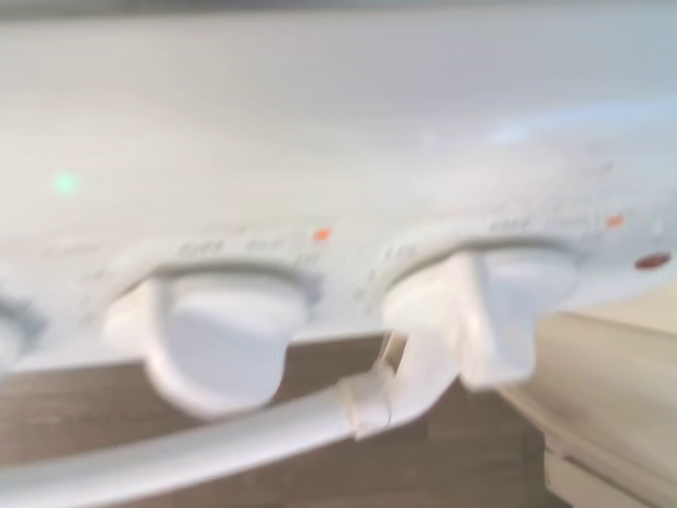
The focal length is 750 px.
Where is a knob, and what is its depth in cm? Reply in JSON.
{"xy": [211, 332], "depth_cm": 17.1}
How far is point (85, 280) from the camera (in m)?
0.169
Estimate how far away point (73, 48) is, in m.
0.127
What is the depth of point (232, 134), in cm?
13.4
